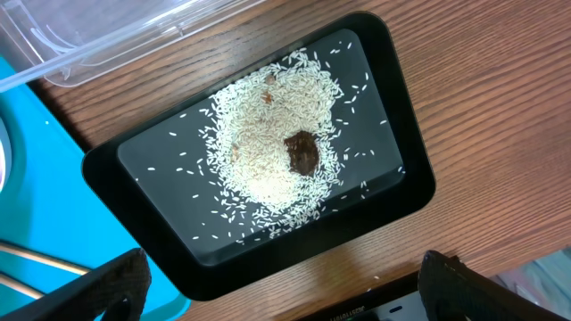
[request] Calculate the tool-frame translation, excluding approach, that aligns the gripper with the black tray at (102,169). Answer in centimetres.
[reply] 16.2 cm left, then 4.4 cm down.
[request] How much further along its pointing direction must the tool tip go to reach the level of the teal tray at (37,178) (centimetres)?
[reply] Approx. 17.0 cm.
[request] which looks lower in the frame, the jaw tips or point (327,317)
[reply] Point (327,317).
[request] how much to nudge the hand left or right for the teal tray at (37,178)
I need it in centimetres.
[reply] 23.8 cm left.
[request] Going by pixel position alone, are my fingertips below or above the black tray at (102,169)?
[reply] Below.
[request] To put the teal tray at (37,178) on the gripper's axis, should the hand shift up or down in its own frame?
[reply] Down.
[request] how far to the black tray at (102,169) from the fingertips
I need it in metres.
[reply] Approx. 0.230 m.
